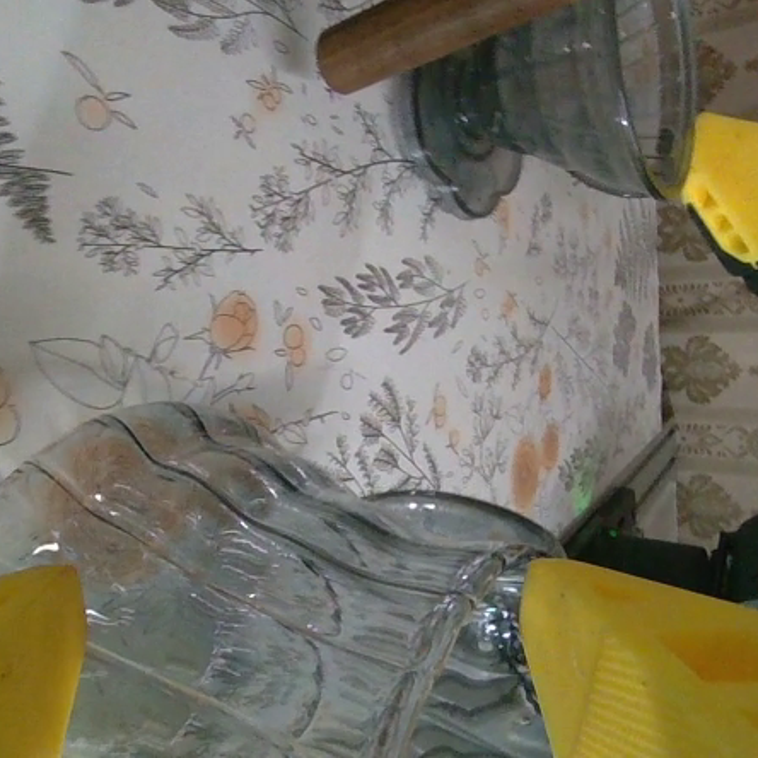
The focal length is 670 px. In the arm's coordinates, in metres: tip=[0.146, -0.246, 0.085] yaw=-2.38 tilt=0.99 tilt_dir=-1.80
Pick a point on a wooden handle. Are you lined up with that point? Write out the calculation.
Wooden handle: at (473, 11)
Going straight down, the gripper lands at: (58, 529)
Gap right in the image ≈ 0.081 m
Gap up in the image ≈ 0.119 m
Image right, in the arm's axes = (cos(yaw), sin(yaw)) = (cos(-2.38), sin(-2.38)) = (-0.724, -0.690)
Image up, in the arm's axes = (-sin(yaw), cos(yaw)) = (0.690, -0.724)
Move = gap right × image right + gap up × image up = 0.081 × (-0.724, -0.690) + 0.119 × (0.690, -0.724) = (0.023, -0.142) m
Goal = tip + move = (0.146, -0.246) + (0.023, -0.142) = (0.169, -0.388) m
Length of the move = √(0.023² + (-0.142)²) = 0.144 m
Lined up (within 0.02 m)? 0.144 ≥ 0.02, so no
